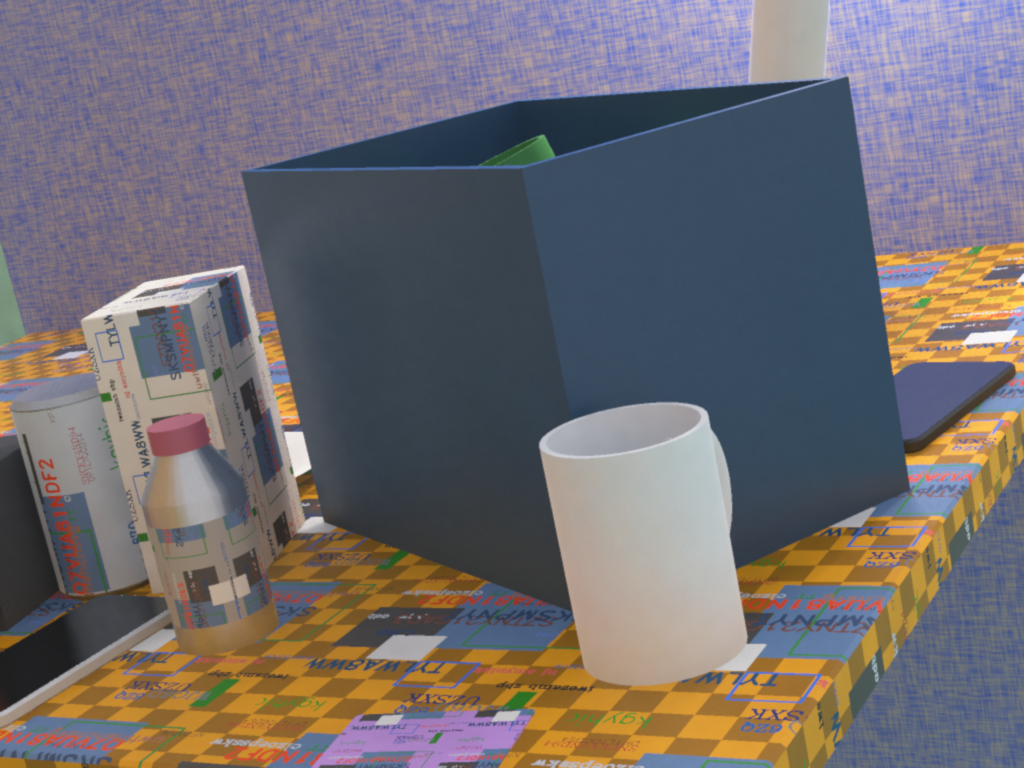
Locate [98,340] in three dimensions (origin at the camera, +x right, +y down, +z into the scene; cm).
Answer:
(-22.8, -2.4, 95.8)

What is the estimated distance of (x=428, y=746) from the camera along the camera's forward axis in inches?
28.69

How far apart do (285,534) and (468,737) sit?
1.095 ft

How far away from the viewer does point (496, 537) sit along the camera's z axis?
2.909 ft

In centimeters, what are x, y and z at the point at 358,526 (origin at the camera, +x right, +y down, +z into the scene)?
(-9.1, 8.4, 102.6)

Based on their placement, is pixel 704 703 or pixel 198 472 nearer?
pixel 704 703

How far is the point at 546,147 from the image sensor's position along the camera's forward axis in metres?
0.979

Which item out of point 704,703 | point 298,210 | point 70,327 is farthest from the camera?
point 70,327

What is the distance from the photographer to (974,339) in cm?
117.7

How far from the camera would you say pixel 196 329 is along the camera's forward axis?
94.8 centimetres

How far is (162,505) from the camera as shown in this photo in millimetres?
868

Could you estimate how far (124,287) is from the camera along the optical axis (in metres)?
1.913

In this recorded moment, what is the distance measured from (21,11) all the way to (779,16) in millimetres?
976

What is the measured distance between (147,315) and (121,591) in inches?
6.68

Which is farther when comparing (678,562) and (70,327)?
(70,327)

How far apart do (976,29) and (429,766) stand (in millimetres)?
916

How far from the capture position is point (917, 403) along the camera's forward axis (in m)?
1.034
